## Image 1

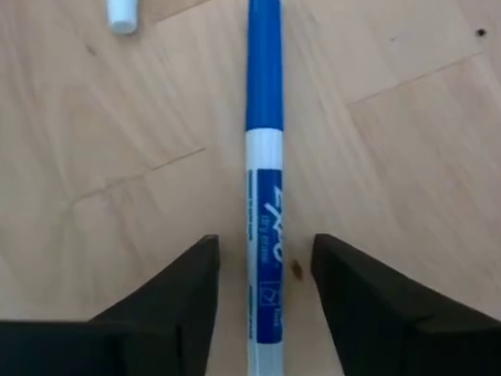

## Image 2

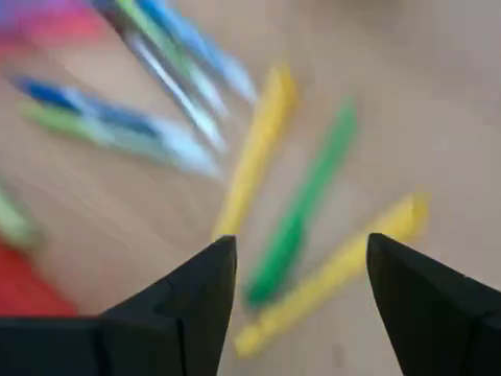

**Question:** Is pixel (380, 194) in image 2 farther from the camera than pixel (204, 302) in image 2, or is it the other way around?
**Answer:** Pixel (380, 194) in image 2

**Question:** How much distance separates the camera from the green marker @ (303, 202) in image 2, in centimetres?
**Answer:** 20 centimeters

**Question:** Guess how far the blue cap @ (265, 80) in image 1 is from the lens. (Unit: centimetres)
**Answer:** 9 centimeters

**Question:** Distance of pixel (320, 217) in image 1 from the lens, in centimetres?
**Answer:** 9 centimeters

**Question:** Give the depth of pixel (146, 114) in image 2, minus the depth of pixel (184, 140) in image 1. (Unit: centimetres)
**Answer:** 13 centimeters

